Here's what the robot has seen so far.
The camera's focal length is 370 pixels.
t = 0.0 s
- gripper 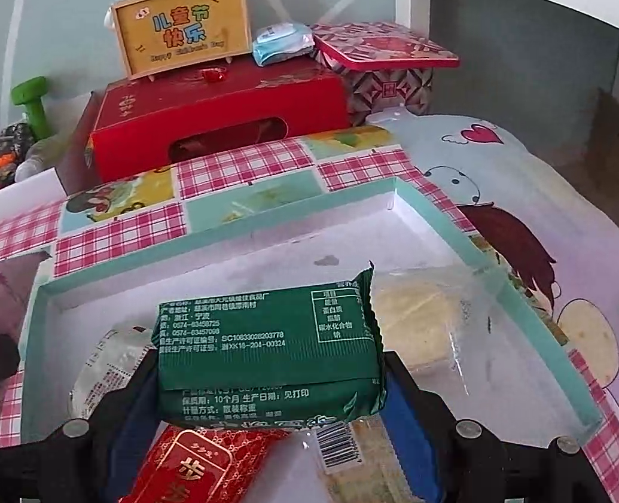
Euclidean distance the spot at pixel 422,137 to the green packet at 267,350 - 344 millimeters
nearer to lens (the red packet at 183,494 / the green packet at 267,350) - the green packet
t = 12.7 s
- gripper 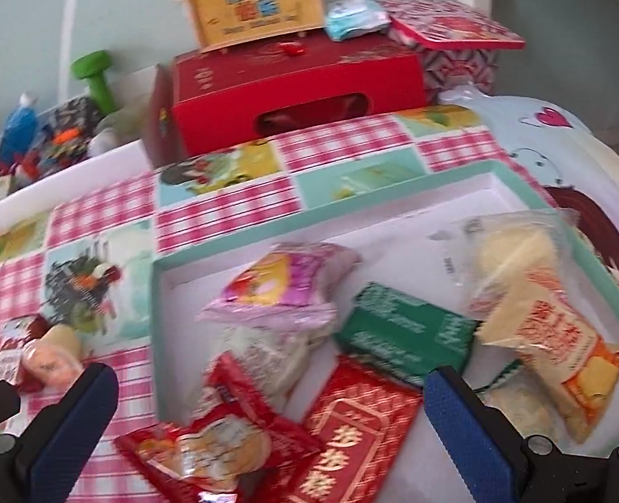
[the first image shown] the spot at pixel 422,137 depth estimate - 380 millimeters
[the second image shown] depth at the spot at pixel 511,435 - 71 millimeters
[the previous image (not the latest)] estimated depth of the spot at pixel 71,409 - 171 millimeters
